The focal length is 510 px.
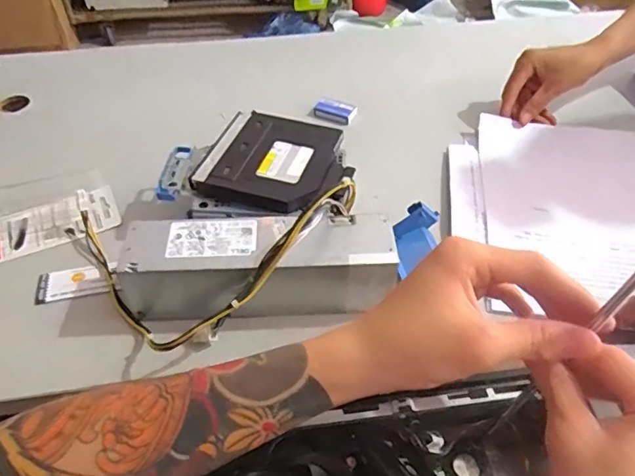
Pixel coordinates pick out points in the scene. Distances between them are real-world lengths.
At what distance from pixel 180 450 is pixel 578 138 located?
61.4 centimetres

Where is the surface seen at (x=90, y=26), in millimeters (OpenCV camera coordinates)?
(-1057, -983, 2366)

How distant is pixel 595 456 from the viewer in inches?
9.03

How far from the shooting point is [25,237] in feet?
1.780

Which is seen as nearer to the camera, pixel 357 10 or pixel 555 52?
pixel 555 52

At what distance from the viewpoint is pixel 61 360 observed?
46.2 cm

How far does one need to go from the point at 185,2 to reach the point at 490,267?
251.6 cm

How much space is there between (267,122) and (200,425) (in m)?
0.394

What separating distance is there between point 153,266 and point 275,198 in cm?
13.8

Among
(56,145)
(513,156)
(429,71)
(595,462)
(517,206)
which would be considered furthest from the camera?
(429,71)

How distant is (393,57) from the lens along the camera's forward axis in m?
0.932

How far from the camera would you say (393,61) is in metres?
0.933

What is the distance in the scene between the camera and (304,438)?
0.353m

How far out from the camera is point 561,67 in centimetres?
64.0

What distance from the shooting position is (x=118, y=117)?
767 millimetres

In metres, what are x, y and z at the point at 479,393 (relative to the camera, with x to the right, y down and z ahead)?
(0.110, 0.105, 0.344)

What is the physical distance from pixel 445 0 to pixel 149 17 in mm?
1489

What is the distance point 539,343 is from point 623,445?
0.054 m

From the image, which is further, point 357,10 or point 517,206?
point 357,10

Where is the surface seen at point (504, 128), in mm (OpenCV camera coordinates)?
(242, -142, 661)

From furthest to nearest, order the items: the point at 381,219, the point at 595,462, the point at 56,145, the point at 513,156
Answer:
the point at 56,145, the point at 513,156, the point at 381,219, the point at 595,462

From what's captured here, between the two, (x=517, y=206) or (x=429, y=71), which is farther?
(x=429, y=71)

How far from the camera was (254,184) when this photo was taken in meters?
0.520
